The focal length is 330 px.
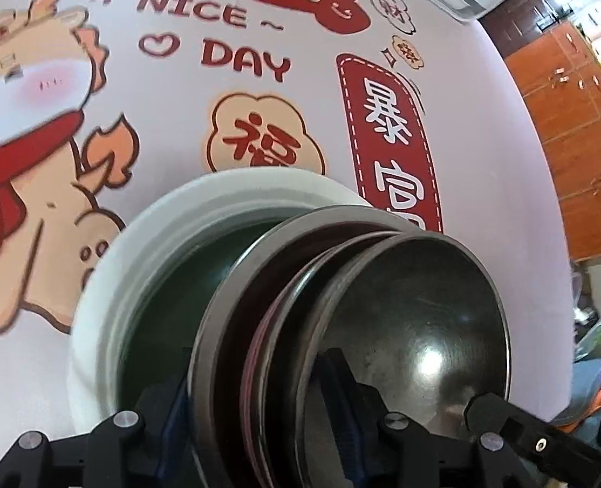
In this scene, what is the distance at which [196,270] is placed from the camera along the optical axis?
0.14m

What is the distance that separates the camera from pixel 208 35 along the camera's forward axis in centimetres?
21.3

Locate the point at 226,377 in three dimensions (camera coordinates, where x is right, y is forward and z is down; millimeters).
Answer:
(-22, 93, 41)

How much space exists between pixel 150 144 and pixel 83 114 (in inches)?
1.92

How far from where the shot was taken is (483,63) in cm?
48.9

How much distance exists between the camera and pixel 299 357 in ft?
0.29

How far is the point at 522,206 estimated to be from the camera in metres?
0.39

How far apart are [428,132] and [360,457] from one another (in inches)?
12.22

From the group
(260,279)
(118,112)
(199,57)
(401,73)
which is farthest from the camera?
(401,73)

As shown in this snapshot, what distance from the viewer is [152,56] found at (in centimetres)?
18.7

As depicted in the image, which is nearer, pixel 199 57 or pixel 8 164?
pixel 8 164

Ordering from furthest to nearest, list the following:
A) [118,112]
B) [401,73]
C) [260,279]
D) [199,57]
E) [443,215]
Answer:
[401,73] > [443,215] > [199,57] > [118,112] > [260,279]

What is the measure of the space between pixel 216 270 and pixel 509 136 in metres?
0.51

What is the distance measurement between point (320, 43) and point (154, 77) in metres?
0.16

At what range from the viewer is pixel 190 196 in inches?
6.15

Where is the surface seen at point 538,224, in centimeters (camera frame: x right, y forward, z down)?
(36.2, 40.8, -3.8)

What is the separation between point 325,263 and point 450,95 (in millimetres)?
372

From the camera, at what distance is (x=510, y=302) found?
313mm

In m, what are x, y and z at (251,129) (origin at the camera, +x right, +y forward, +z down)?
(-0.030, 0.207, -0.075)

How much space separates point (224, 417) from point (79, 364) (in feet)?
0.25

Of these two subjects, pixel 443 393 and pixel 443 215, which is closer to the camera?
pixel 443 393

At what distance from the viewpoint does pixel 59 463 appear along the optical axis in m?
0.05
